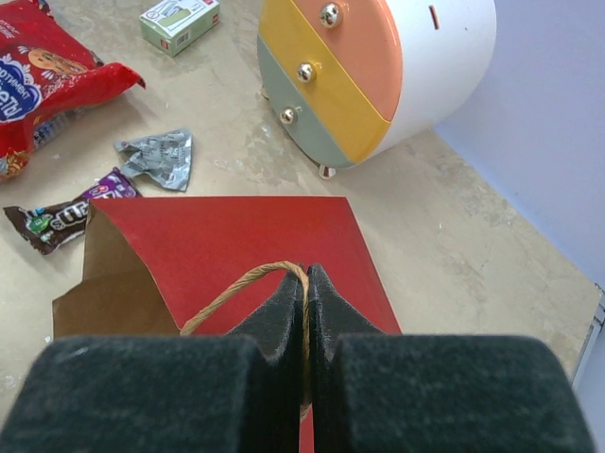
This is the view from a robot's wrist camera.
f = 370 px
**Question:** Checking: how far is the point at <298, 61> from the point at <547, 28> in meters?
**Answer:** 0.316

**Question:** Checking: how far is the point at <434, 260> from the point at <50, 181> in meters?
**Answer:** 0.505

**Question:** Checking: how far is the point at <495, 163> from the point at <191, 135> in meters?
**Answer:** 0.487

